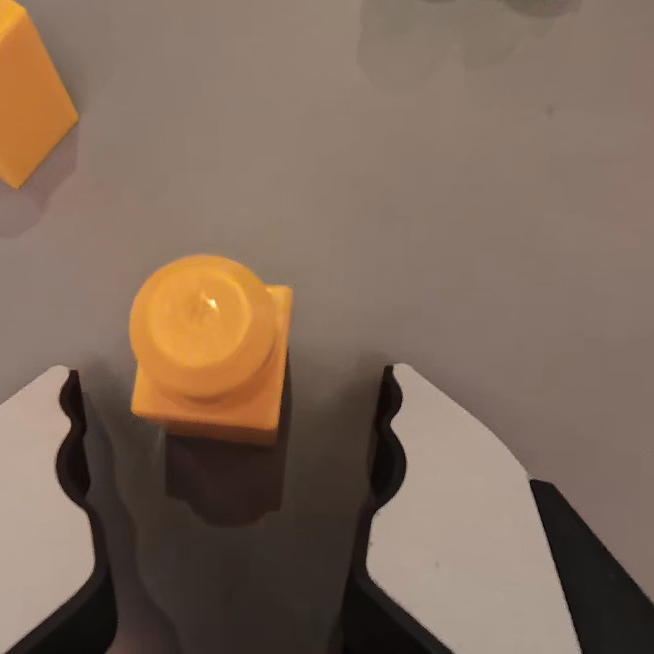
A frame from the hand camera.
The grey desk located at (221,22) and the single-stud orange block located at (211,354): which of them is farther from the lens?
The grey desk
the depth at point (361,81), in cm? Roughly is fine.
18 cm
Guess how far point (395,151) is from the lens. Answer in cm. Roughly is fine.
17 cm
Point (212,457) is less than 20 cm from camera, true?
Yes
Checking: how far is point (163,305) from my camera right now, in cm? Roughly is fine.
9 cm
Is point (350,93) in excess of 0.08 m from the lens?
Yes
